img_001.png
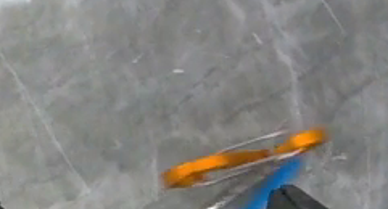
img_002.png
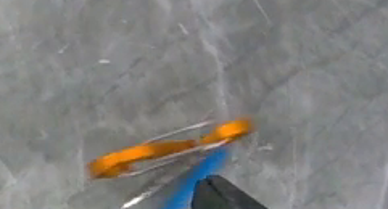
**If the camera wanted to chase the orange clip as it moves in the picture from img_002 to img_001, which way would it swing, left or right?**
right

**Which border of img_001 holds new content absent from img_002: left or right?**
left

